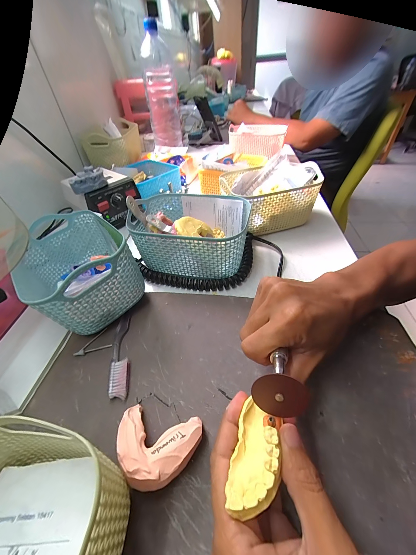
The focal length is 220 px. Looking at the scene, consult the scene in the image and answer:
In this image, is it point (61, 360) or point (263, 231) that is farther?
point (263, 231)

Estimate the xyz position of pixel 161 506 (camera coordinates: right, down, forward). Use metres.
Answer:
(-0.034, 0.168, 0.163)

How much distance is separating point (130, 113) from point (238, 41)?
213.1 centimetres

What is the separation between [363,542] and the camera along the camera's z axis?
146 millimetres

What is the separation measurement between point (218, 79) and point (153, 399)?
212.6 centimetres

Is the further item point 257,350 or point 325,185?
point 325,185

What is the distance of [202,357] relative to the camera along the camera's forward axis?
0.800ft

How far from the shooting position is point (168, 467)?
15.8 cm

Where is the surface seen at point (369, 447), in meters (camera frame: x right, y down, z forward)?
(0.132, 0.138, 0.180)

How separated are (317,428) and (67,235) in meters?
0.39

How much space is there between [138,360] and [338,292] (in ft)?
0.72

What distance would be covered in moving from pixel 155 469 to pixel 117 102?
0.92 meters

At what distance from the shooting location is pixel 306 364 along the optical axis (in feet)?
0.58

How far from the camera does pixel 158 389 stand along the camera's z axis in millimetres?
222

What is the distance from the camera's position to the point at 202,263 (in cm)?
30.1

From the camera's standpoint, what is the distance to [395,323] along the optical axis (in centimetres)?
25.9

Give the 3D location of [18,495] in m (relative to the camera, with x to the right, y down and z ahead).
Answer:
(-0.125, 0.143, 0.146)

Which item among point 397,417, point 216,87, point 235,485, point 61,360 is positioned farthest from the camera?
point 216,87

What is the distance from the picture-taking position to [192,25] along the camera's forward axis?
6.378 feet

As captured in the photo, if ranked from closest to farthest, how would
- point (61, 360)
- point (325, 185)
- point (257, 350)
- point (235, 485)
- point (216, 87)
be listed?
1. point (235, 485)
2. point (257, 350)
3. point (61, 360)
4. point (325, 185)
5. point (216, 87)

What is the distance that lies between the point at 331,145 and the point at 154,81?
670mm

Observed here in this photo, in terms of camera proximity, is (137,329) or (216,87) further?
(216,87)

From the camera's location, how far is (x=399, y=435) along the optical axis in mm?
186
